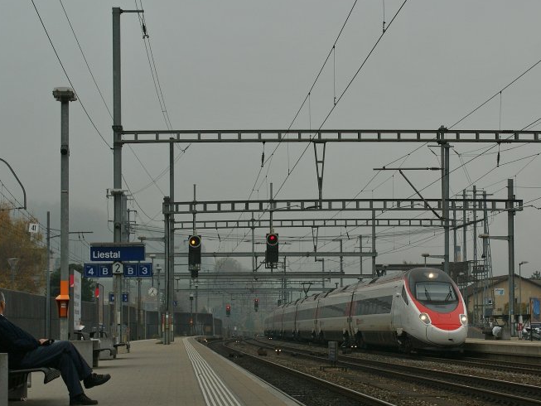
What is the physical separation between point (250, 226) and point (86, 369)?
132 feet

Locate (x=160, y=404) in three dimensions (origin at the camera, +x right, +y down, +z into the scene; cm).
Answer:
(-157, 287, 1406)

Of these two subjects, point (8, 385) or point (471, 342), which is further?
point (471, 342)

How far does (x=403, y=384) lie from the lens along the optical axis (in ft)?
67.5

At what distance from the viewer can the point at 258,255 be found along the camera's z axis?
2641 inches

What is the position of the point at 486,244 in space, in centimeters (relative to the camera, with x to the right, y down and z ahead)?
(1314, 249, 6005)

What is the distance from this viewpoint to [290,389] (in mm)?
19363

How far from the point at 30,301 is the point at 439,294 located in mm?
16392

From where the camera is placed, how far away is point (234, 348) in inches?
2021

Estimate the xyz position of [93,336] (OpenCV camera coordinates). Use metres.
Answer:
(-5.66, 4.28, 31.70)

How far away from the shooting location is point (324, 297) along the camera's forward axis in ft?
179

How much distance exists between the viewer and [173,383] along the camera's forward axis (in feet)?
62.8

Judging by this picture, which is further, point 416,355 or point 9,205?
point 9,205

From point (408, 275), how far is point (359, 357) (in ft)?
13.5

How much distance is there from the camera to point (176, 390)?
669 inches

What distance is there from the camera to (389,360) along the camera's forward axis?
33.1 m

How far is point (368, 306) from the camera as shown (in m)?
40.9

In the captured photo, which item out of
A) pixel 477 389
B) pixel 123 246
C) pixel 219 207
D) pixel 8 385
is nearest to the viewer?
pixel 8 385

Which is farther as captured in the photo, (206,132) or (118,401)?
(206,132)

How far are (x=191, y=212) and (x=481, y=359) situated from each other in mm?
15793

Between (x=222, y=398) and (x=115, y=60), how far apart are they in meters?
17.9

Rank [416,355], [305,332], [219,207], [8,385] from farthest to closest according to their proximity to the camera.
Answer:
1. [305,332]
2. [219,207]
3. [416,355]
4. [8,385]

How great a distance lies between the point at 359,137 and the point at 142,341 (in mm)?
41113
